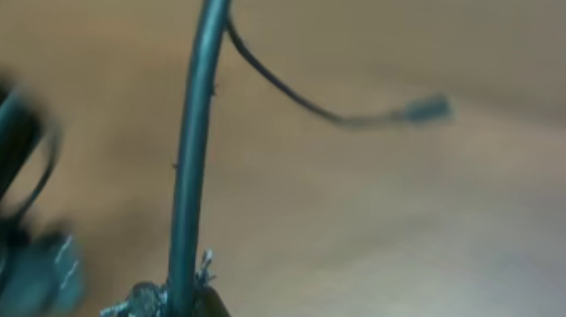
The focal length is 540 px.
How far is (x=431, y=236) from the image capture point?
1.842 feet

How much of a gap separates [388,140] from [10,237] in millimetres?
410

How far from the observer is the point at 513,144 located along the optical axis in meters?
0.608

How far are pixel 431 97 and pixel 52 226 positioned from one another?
455 mm

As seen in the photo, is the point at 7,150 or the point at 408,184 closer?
the point at 7,150

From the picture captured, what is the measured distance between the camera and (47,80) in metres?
0.719

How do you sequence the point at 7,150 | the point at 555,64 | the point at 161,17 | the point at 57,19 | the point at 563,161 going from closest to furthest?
1. the point at 7,150
2. the point at 555,64
3. the point at 563,161
4. the point at 161,17
5. the point at 57,19

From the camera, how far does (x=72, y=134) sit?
663 mm

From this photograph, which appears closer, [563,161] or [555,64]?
[555,64]

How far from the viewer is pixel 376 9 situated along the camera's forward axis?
0.573 meters

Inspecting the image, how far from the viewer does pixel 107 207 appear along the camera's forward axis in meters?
0.602

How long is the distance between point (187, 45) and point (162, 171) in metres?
0.199

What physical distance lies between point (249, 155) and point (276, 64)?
0.140m

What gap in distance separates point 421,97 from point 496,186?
128 mm

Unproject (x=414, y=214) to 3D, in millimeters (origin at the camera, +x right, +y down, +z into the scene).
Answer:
(127, 54, 574)

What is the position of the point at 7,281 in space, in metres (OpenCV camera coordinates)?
(-0.183, 0.083, 0.342)

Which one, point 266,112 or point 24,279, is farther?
point 266,112

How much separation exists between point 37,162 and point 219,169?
0.775 feet

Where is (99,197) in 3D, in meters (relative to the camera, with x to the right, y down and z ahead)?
(-0.213, 0.047, 0.611)

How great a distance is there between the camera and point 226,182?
1.995 feet

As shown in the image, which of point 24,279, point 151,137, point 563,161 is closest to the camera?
point 24,279

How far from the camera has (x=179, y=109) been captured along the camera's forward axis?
2.198ft

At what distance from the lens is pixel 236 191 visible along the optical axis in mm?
602
